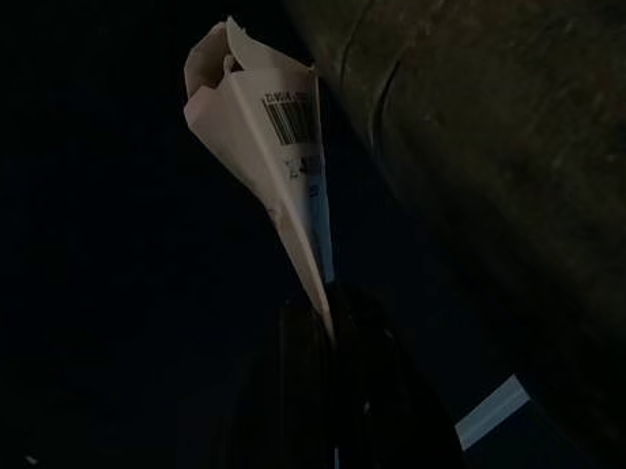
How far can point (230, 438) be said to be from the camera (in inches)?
2.98

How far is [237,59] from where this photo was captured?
101mm

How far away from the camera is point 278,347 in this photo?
85 mm

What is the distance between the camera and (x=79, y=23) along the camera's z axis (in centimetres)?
33.4

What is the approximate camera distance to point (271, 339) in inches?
3.47

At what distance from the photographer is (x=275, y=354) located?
0.275ft

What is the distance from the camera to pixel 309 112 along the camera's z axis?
0.336ft

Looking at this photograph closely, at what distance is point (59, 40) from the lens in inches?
13.22

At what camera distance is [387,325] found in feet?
0.288
